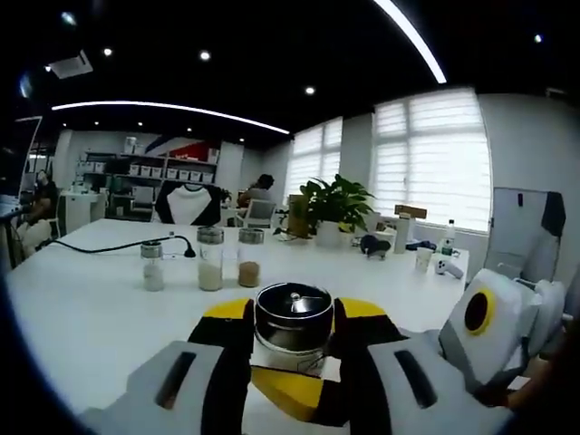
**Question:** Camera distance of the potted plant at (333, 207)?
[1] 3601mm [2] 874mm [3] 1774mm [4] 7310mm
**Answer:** [2] 874mm

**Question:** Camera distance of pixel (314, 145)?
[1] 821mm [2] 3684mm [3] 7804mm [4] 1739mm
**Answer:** [2] 3684mm

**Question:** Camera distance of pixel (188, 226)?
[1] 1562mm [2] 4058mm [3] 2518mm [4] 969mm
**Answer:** [4] 969mm

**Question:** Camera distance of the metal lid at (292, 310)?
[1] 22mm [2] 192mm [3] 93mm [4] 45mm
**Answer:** [3] 93mm

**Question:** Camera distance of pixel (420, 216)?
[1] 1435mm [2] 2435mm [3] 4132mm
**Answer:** [1] 1435mm

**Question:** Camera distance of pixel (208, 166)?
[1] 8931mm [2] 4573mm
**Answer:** [2] 4573mm

